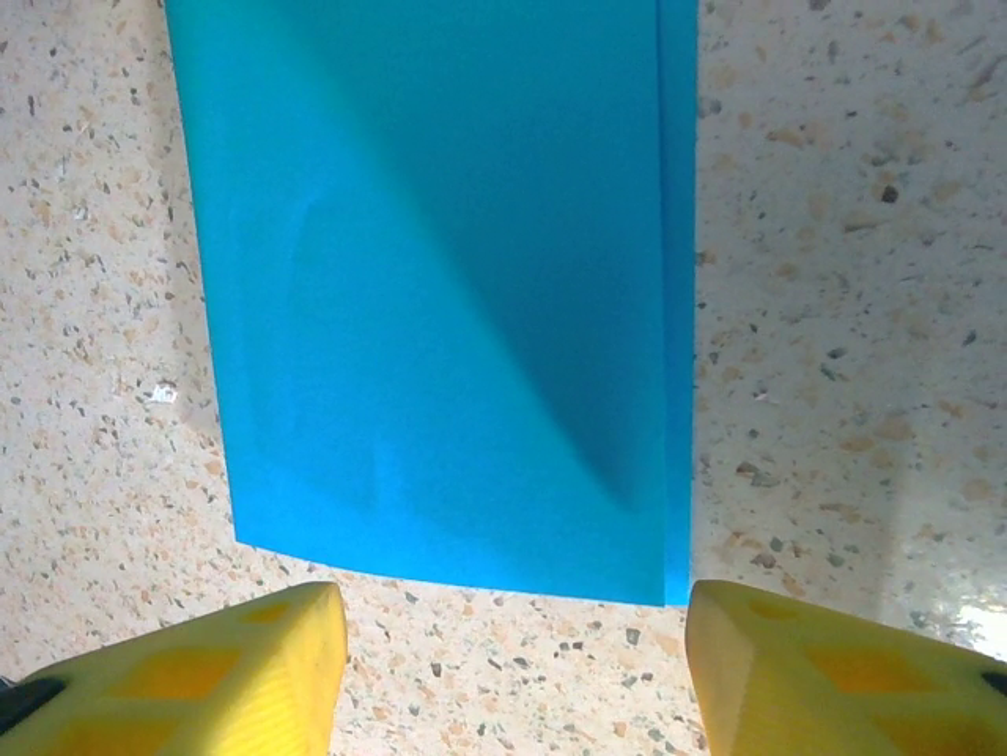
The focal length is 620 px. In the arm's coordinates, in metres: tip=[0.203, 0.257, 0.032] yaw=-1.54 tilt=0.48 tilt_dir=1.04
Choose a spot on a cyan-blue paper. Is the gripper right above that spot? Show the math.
Cyan-blue paper: at (442, 188)
Where the gripper would land: (561, 551)
Gap right in the picture ≈ -0.021 m
Gap up in the picture ≈ 0.065 m
Picture right, in the arm's axes = (cos(yaw), sin(yaw)) = (cos(-1.54), sin(-1.54)) = (0.031, -1.000)
Picture up, in the arm's axes = (-sin(yaw), cos(yaw)) = (1.000, 0.031)
Move = gap right × picture right + gap up × picture up = -0.021 × (0.031, -1.000) + 0.065 × (1.000, 0.031) = (0.064, 0.023) m
New position = tip + move = (0.203, 0.257) + (0.064, 0.023) = (0.267, 0.280) m
Distance to move = √(0.064² + 0.023²) = 0.068 m
Lined up (within 0.02 m)? 0.068 ≥ 0.02, so no
